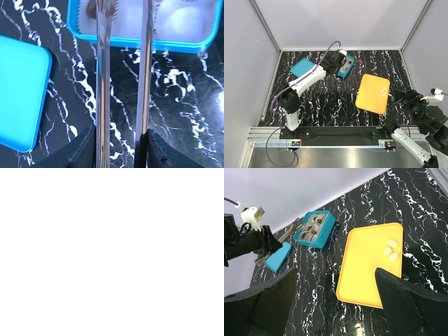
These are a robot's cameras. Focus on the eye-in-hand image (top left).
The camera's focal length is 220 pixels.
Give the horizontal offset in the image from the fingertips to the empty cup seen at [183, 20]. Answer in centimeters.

It's 7.9 cm right.

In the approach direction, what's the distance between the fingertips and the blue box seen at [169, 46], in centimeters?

Looks like 14.0 cm.

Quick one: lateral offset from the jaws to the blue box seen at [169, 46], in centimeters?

Roughly 5.4 cm right for the blue box seen at [169, 46].

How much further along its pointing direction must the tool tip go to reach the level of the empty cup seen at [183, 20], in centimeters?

Something like 19.4 cm.

